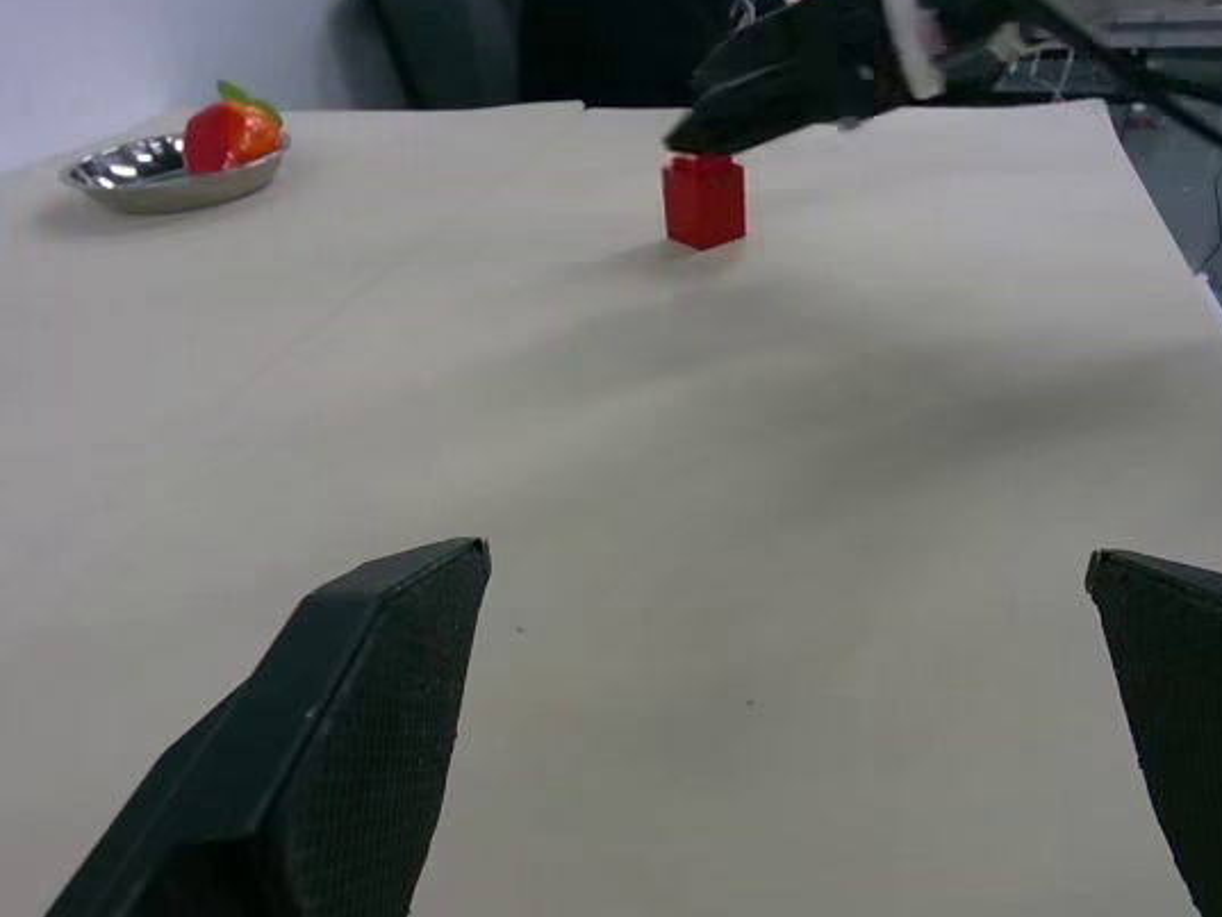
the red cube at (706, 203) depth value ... 469 millimetres
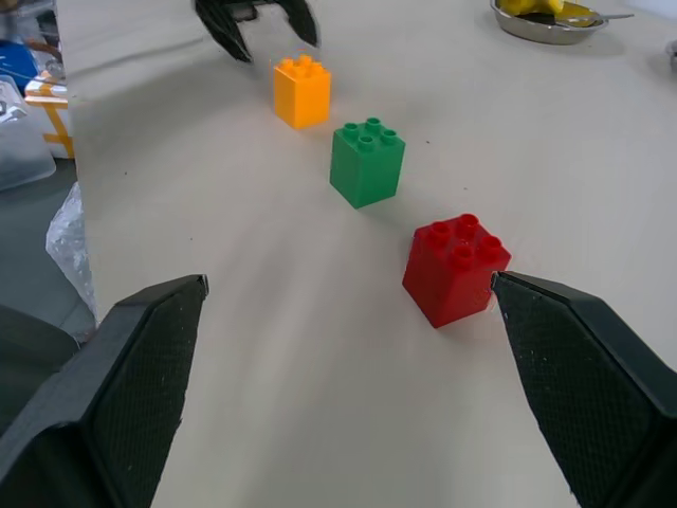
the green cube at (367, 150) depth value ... 237 millimetres
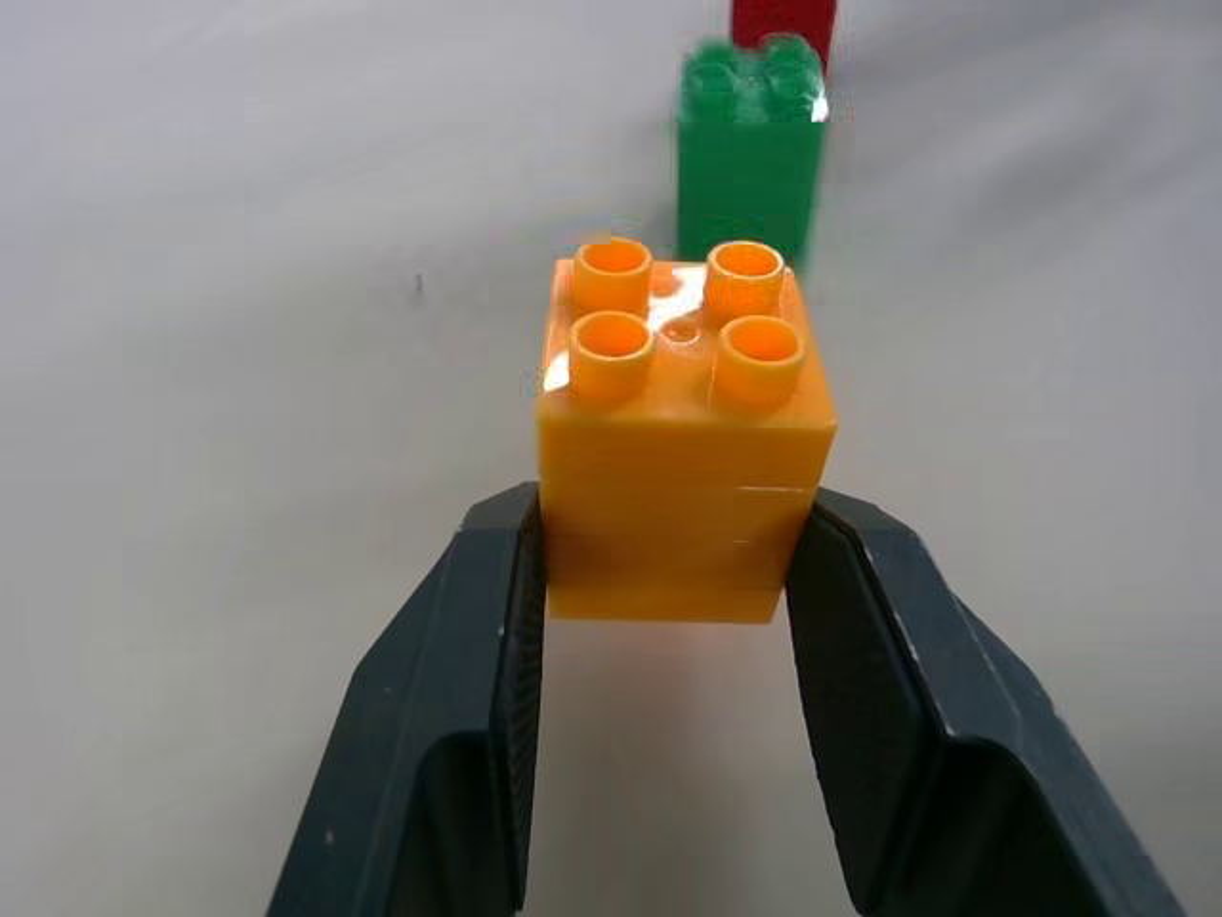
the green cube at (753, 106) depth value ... 166 millimetres
